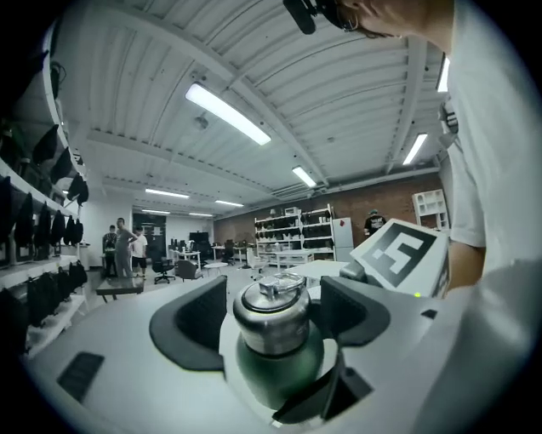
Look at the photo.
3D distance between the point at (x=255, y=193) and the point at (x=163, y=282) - 4.08 m.
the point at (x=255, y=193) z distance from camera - 4.69 m.
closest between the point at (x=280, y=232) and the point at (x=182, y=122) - The point at (x=182, y=122).
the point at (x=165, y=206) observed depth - 4.24 m.
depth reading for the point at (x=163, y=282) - 2.67 m.
